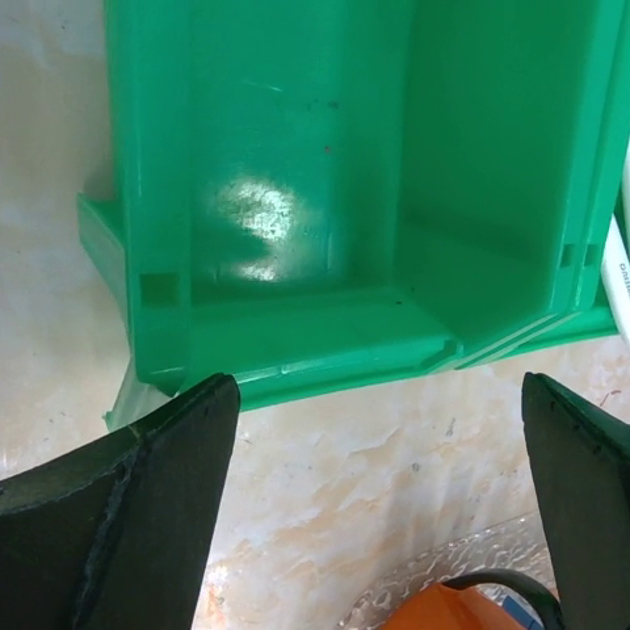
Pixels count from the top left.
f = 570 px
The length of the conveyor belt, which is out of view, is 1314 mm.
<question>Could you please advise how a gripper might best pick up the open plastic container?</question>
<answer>Grip it firmly by one rim.</answer>
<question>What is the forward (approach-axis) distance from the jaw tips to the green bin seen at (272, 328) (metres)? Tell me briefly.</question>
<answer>Roughly 0.032 m.</answer>
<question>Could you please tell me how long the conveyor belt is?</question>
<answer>1314 mm</answer>
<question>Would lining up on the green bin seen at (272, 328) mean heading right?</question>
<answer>no</answer>
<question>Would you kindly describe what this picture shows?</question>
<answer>A green plastic bin sits on a pale, marbled surface between two dark gripper fingers, with an orange object near the bottom edge and a white item at the right.</answer>
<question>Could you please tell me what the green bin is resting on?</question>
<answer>A pale, marbled surface.</answer>
